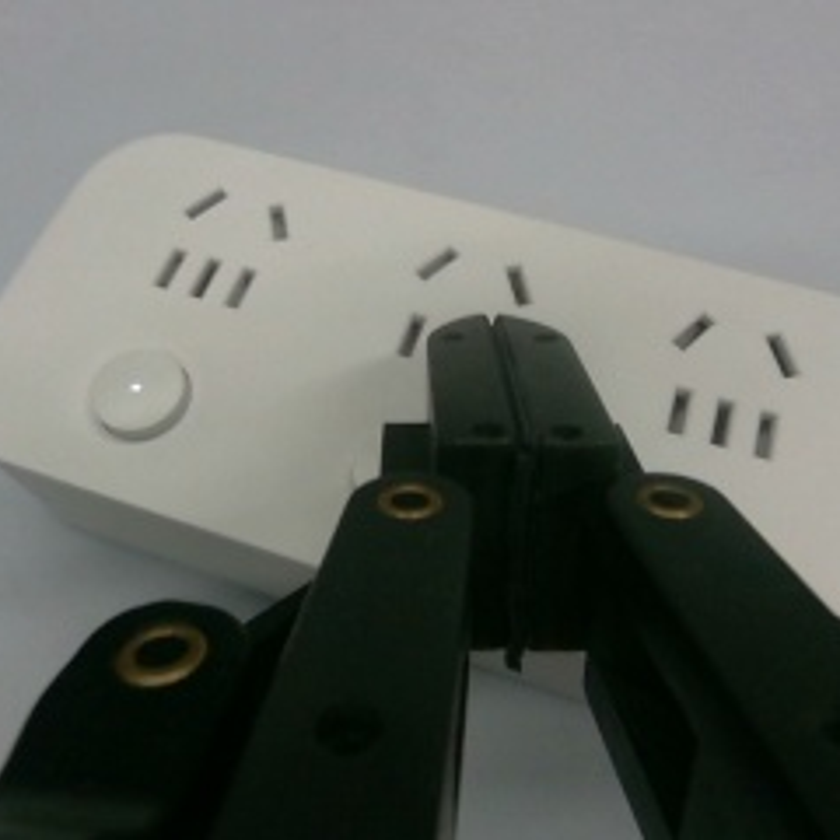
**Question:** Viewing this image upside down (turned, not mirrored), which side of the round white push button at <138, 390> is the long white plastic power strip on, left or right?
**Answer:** Left.

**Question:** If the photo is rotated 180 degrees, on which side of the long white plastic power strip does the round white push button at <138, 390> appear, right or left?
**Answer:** Right.

